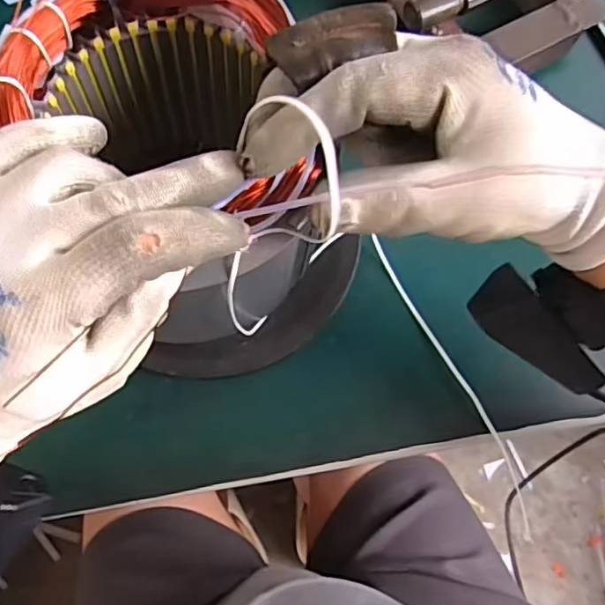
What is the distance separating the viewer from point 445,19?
1.387 ft

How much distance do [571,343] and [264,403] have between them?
0.177 metres

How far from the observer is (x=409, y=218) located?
216 millimetres

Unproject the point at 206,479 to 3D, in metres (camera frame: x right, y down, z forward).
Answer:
(-0.059, 0.107, 0.372)

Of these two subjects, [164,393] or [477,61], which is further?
[164,393]

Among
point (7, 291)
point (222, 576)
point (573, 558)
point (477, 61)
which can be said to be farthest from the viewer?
point (573, 558)

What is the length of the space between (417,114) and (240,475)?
24.9 centimetres

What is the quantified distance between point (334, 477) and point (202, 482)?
277 mm

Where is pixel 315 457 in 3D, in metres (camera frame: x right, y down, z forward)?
(0.007, 0.095, 0.384)

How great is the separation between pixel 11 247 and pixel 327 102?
0.116 m

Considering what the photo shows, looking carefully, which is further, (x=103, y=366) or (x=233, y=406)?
(x=233, y=406)

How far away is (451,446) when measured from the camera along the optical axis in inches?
45.34

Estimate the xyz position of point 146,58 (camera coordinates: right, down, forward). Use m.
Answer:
(-0.077, -0.120, 0.293)

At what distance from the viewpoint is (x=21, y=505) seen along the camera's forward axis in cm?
27.6

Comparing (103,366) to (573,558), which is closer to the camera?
(103,366)

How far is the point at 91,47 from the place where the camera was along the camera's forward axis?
0.276 metres

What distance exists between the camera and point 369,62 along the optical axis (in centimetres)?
20.8

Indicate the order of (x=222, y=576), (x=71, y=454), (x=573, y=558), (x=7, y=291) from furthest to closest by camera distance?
(x=573, y=558)
(x=222, y=576)
(x=71, y=454)
(x=7, y=291)

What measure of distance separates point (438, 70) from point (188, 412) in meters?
0.248

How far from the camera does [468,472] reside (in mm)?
1147

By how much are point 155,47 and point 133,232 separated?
0.143 metres

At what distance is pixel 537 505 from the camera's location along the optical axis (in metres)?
1.134

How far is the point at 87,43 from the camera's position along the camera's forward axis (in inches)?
10.80
